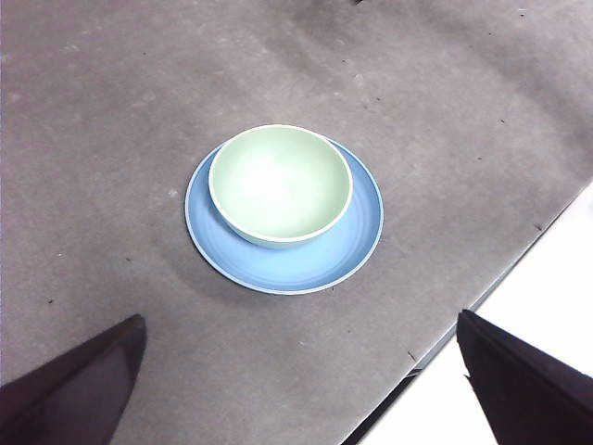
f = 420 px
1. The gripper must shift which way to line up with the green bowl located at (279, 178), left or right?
left
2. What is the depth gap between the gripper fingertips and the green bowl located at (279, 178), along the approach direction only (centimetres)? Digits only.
34.0
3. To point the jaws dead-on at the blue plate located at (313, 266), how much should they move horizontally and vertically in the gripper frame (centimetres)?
right: 0.9 and down: 11.3
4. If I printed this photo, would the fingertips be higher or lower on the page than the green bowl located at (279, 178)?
lower
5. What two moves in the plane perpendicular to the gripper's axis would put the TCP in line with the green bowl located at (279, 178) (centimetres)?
left: 2.7 and down: 4.4
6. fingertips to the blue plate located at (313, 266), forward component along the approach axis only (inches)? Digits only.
10.4
